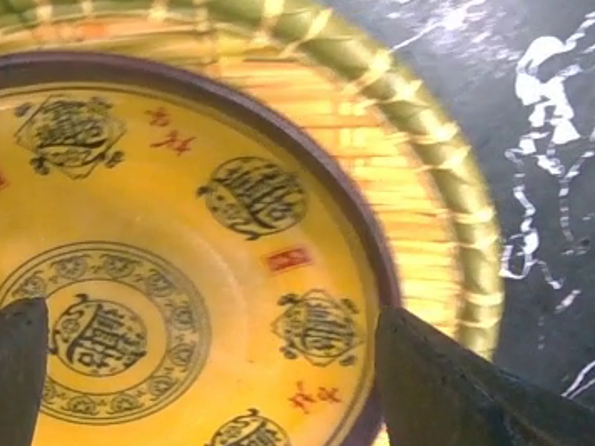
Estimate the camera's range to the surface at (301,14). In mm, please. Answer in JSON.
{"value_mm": 140}
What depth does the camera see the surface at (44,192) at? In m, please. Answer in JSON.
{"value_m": 0.156}
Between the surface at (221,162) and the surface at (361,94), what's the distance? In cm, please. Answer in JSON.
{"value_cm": 3.3}
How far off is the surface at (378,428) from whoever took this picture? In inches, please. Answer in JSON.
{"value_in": 7.3}
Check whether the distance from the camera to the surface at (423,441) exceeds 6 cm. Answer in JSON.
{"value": true}
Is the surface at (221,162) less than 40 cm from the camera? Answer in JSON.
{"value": true}
